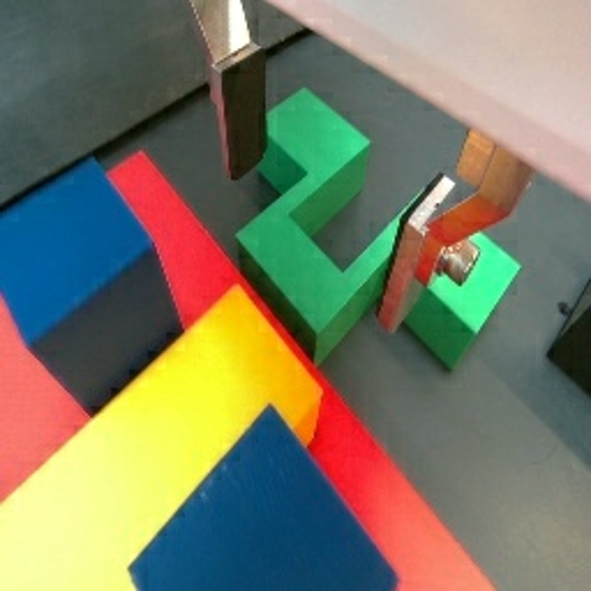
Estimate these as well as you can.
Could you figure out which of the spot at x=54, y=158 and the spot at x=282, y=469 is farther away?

the spot at x=54, y=158

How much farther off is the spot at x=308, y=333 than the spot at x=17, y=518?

about 9.1 centimetres

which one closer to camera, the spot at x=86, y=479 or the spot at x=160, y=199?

the spot at x=86, y=479

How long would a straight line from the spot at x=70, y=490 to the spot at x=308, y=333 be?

about 10.9 centimetres

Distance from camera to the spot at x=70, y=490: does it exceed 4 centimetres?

yes

